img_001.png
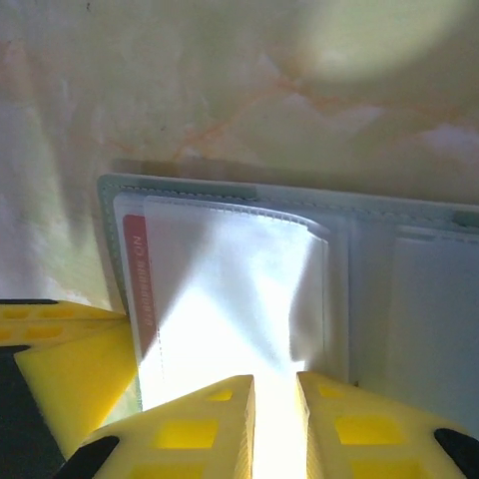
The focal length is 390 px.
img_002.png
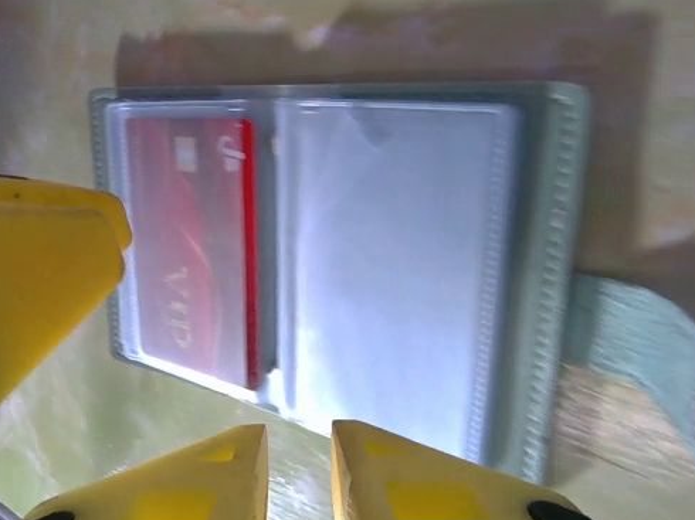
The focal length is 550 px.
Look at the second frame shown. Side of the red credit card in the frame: left.
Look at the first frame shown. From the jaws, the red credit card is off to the left as seen in the photo.
